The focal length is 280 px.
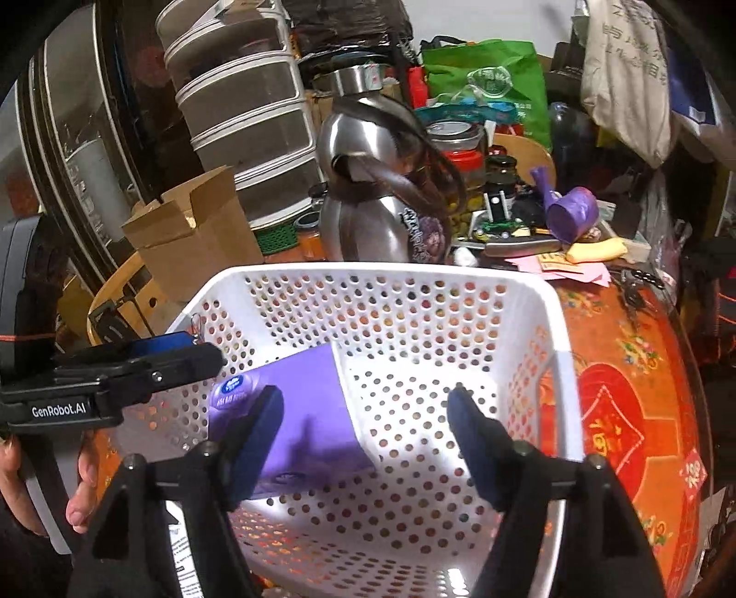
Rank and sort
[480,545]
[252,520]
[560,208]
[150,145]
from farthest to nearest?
[150,145] > [560,208] > [252,520] > [480,545]

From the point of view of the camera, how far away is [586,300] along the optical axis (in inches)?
11.51

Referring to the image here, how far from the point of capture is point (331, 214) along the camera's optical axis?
302 millimetres

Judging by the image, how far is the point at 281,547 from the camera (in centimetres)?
12.1

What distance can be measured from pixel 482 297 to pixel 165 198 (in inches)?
23.05

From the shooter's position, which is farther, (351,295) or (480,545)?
(351,295)

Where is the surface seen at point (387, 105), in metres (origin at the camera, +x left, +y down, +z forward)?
(-0.022, -0.201, 0.214)

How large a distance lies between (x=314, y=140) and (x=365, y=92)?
276 mm

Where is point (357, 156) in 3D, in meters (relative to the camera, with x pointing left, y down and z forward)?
(0.007, -0.148, 0.233)

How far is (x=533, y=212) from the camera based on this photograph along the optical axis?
0.364m

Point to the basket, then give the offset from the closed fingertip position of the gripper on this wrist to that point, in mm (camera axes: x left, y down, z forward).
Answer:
(368, 269), offset (-2, -72, 87)

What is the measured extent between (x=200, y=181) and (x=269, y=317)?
1.043ft

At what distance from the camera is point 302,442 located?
0.166 m

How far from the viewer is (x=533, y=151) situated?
0.583 m

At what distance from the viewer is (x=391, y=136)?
8.83 inches

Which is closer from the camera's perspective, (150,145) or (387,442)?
(387,442)

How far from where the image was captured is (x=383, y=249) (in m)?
0.278

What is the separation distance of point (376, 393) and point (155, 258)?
1.436ft
